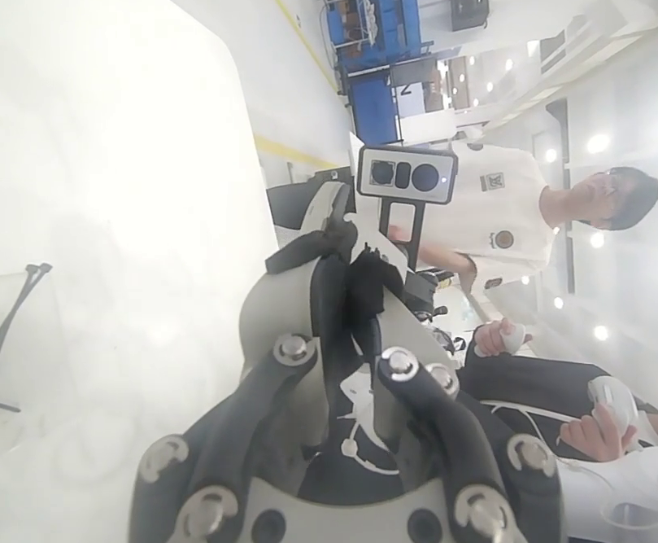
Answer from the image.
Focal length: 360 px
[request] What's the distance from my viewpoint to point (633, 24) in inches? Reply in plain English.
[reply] In camera coordinates, point (633, 24) has a depth of 160.7 inches.
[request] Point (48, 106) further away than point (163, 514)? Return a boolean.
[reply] true
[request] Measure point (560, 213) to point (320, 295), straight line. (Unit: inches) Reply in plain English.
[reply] The Euclidean distance from point (560, 213) to point (320, 295) measures 45.1 inches.
